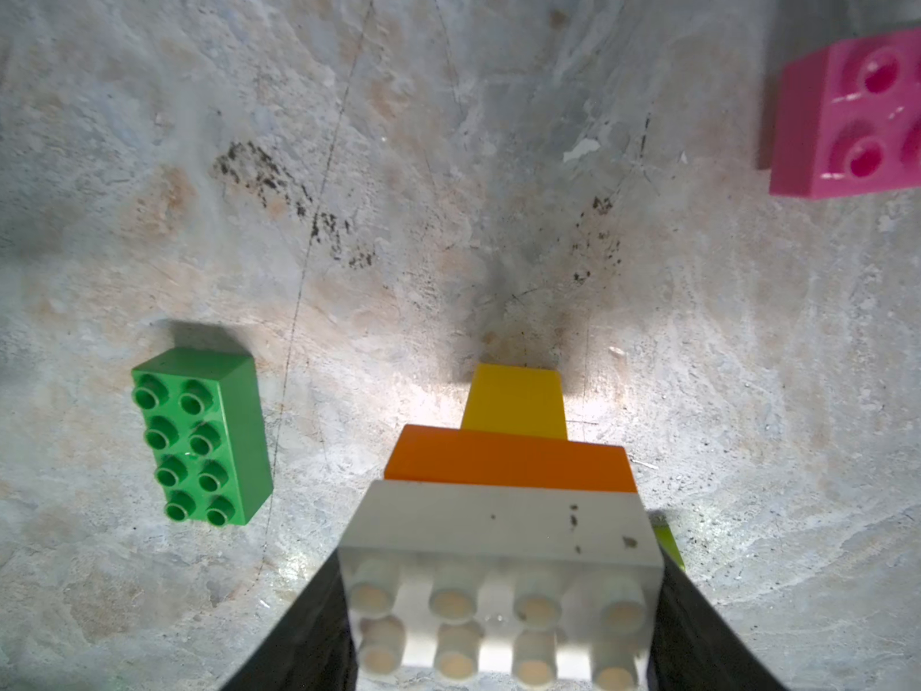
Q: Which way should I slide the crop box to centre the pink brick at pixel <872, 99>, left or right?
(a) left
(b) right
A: (b)
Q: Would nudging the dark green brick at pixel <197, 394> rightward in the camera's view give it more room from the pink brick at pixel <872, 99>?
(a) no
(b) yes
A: (a)
